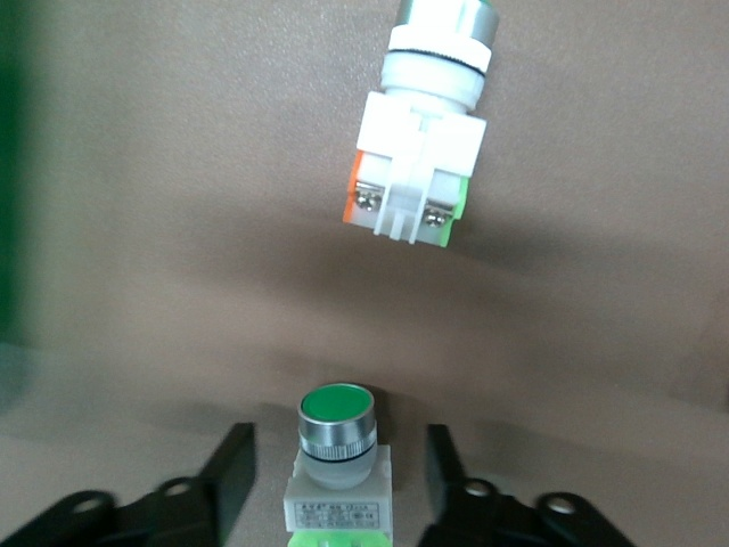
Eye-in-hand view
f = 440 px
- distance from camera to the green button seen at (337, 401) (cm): 15
